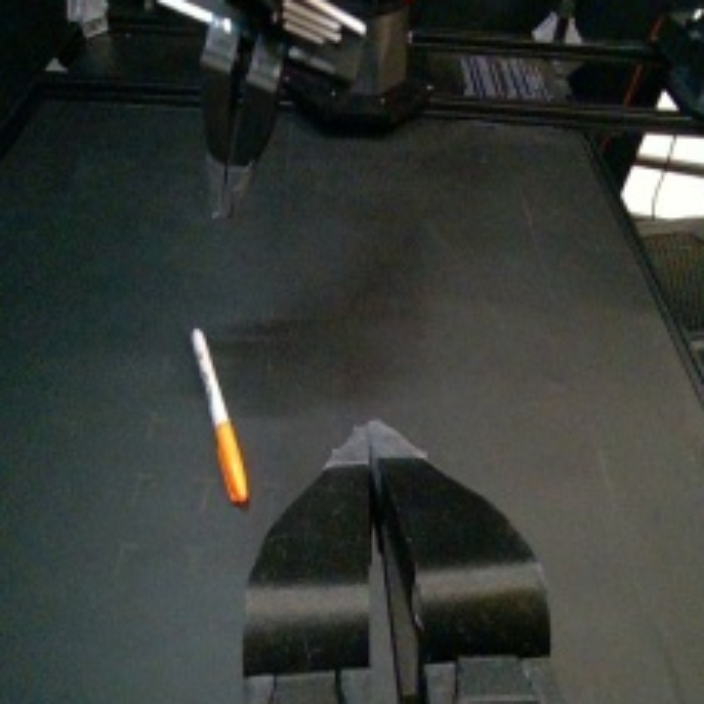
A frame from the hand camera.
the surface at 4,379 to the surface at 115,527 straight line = 157 mm
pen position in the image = 222,419
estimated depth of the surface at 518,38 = 799 mm
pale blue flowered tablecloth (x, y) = No pale blue flowered tablecloth in this image
